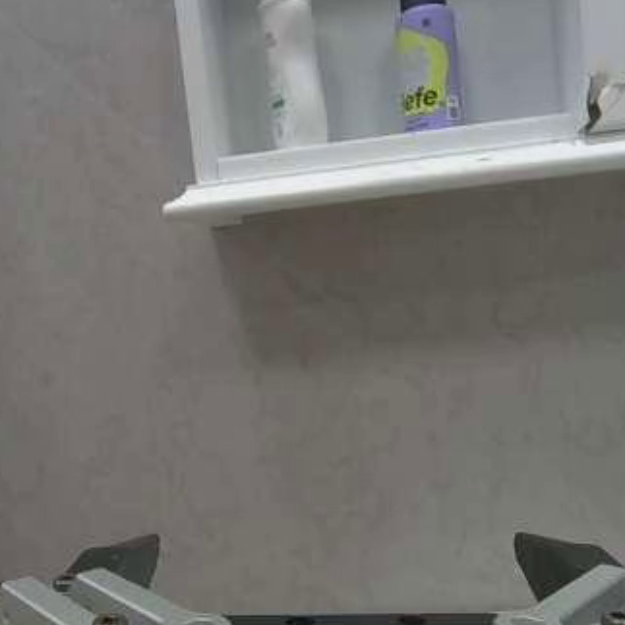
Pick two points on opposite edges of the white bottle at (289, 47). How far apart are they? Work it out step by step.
Physical size ≈ 3.6 cm
Opposite edges: (266, 51), (314, 44)
Size in the image = √((314 − 266)² + (51 − 44)²) = 49 px
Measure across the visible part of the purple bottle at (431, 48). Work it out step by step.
Physical size ≈ 4.4 cm
Opposite edges: (398, 51), (458, 46)
Size in the image = √((458 − 398)² + (51 − 46)²) = 60 px
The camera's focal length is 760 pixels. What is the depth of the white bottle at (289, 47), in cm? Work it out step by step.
Depth = focal length × physical size / size in the image = 760 × 3.6 / 49 = 55.8 cm
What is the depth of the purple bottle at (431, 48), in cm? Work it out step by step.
Depth = focal length × physical size / size in the image = 760 × 4.4 / 60 = 55.7 cm
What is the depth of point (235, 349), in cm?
67.8
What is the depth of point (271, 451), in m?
0.687
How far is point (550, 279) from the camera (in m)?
0.630
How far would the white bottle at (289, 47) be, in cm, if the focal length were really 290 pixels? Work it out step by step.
Depth = focal length × physical size / size in the image = 290 × 3.6 / 49 = 21.3 cm
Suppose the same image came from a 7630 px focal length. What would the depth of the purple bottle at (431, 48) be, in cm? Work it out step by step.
Depth = focal length × physical size / size in the image = 7630 × 4.4 / 60 = 559.5 cm
